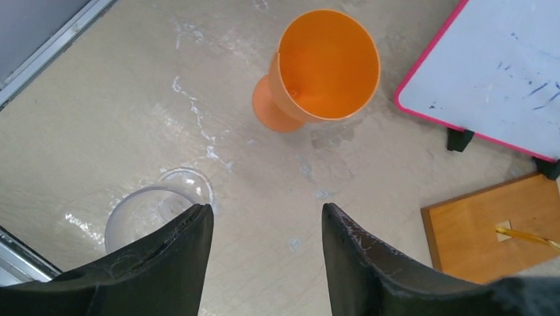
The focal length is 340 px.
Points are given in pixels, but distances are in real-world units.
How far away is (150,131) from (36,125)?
0.114m

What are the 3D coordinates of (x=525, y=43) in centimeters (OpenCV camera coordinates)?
(25.3, -11.9, 34.4)

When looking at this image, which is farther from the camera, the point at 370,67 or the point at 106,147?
the point at 106,147

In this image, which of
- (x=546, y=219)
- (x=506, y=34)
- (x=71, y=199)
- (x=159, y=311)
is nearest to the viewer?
(x=159, y=311)

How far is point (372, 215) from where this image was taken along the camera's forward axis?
43.7 cm

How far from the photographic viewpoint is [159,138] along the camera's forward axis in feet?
1.262

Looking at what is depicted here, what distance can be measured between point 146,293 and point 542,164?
56.9 centimetres

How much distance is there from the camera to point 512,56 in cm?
35.7

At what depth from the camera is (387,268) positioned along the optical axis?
78mm

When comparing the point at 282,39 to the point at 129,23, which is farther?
the point at 129,23

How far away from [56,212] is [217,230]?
0.559ft

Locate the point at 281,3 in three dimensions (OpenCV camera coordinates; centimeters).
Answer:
(0.1, -19.1, 41.7)

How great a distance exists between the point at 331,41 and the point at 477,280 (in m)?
0.375

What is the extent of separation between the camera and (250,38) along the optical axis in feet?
1.340

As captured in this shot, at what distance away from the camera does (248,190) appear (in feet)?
1.328

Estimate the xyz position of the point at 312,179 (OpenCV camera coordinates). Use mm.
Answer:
(40, 26, 421)

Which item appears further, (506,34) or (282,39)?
(506,34)

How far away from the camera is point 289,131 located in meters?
0.415

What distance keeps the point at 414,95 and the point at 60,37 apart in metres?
0.409

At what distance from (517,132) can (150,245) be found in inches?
19.08

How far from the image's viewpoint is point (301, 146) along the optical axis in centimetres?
41.9

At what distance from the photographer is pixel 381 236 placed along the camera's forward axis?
0.439 meters

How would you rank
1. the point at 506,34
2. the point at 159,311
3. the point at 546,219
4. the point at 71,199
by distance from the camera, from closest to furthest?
1. the point at 159,311
2. the point at 506,34
3. the point at 71,199
4. the point at 546,219
